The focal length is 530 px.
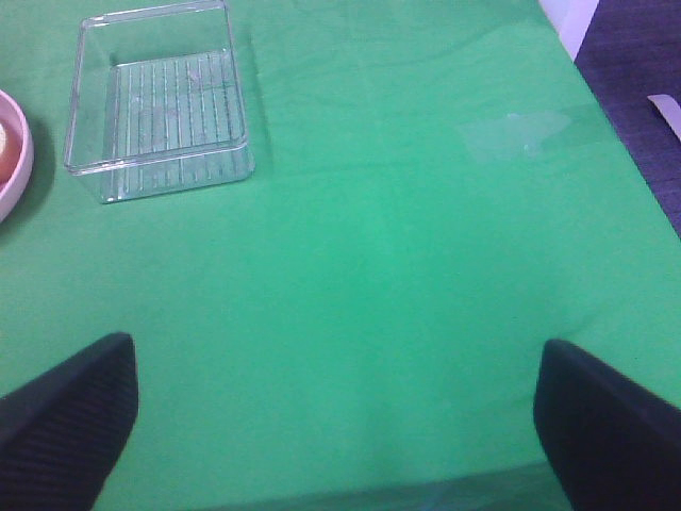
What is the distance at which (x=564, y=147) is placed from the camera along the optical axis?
0.441 metres

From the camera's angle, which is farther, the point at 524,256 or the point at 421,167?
the point at 421,167

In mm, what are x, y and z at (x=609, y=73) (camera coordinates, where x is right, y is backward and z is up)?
(707, -1416, 429)

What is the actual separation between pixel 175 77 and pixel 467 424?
39.8cm

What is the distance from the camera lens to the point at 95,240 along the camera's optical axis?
0.400 m

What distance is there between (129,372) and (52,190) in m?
0.371

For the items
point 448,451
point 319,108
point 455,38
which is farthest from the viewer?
point 455,38

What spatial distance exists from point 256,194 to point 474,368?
20.8 centimetres

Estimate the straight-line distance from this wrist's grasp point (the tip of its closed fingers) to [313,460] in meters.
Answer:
0.212

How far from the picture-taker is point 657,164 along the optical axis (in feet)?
4.094

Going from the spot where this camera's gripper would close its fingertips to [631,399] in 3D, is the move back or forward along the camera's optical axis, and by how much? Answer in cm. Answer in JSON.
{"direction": "back", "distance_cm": 2.8}

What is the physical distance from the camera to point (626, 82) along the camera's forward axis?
1397 millimetres

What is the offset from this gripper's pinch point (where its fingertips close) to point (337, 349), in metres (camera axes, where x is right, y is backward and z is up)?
(-0.002, -0.225, -0.042)

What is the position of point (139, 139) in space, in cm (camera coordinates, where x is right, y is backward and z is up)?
(-17.3, -46.0, 8.3)

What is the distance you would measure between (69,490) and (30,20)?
24.10 inches

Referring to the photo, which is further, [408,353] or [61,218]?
[61,218]

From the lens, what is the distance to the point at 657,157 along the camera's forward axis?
126.0 centimetres

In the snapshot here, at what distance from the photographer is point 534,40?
1.711 feet

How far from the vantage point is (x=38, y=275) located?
1.259 feet

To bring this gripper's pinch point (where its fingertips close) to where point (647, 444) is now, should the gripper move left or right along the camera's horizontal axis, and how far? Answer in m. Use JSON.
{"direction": "right", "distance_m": 0.048}

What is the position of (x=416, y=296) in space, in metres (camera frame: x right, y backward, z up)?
(0.052, -0.365, -0.041)

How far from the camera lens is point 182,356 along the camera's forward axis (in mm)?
346

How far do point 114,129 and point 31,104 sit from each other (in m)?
0.089

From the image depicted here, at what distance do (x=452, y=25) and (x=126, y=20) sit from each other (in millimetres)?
313

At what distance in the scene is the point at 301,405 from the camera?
326 millimetres

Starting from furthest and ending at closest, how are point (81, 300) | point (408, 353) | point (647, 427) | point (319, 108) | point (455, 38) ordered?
1. point (455, 38)
2. point (319, 108)
3. point (81, 300)
4. point (408, 353)
5. point (647, 427)
